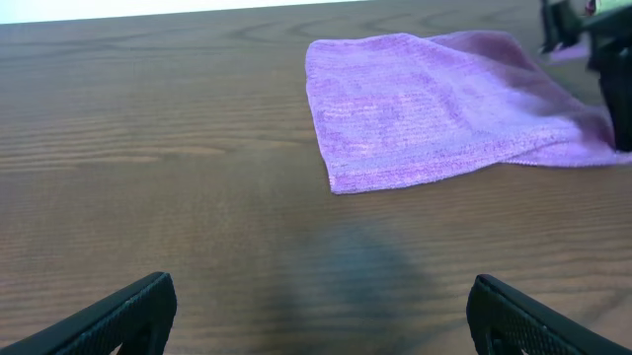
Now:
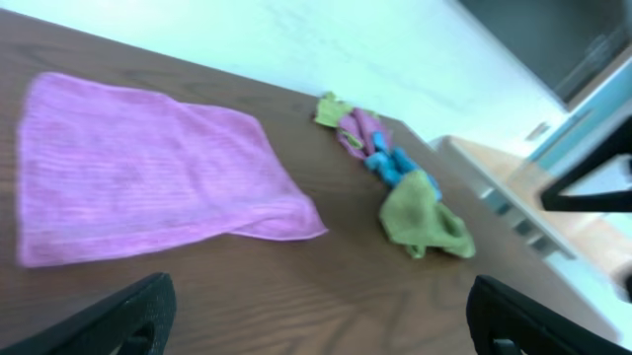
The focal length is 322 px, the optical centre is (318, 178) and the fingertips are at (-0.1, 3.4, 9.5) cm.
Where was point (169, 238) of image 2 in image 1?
[442, 168]
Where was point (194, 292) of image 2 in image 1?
[475, 222]
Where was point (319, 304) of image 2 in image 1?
out of view
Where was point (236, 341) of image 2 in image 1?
[533, 279]
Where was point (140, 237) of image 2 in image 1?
[416, 167]
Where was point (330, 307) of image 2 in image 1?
out of view
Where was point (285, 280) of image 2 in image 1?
[590, 216]
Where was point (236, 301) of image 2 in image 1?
[527, 235]
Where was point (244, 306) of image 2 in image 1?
[536, 242]
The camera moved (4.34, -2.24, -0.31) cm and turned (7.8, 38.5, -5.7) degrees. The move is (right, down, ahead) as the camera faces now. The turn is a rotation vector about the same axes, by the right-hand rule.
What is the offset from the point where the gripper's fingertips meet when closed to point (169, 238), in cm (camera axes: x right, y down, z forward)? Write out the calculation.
Match in image 1: (442, 168)
Lens distortion: small
With the camera's turn undone = (442, 168) rotated by (-7.8, -38.5, 5.7) degrees = (215, 214)
Parallax in x = 215 − 169 = 46 px
Pixels from centre = 215 − 318 = -103 px
Depth = (focal length × move right − pixels from centre × move ahead) ÷ parallax = (322 × 4.34 − (-103) × (-0.31)) ÷ 46 = (1397.48 − 31.93) ÷ 46 = 1365.55 ÷ 46 = 29.7 cm
Right of the camera = (x − centre x) × depth ÷ focal length = (169 − 318) × 29.7 ÷ 322 = -13.7 cm
Down from the camera = (y − centre y) × depth ÷ focal length = (238 − 178) × 29.7 ÷ 322 = 5.5 cm
Offset = (right, down, depth) − fingertips = (-13.7, 5.5, 29.7) − (-0.1, 3.4, 9.5) = (-13.6, 2.1, 20.2) cm
Between the fingers? no
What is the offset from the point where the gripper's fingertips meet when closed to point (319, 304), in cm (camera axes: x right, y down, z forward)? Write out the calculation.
Match in image 1: out of view, so can't triangulate
Estimated depth ≈ 33.6 cm
Right of the camera = (x − centre x) × depth ÷ focal length = (319 − 318) × 33.6 ÷ 322 = 0.1 cm
Down from the camera = (y − centre y) × depth ÷ focal length = (304 − 178) × 33.6 ÷ 322 = 13.1 cm
Offset = (right, down, depth) − fingertips = (0.1, 13.1, 33.6) − (-0.1, 3.4, 9.5) = (0.2, 9.7, 24.1) cm
Between the fingers? no
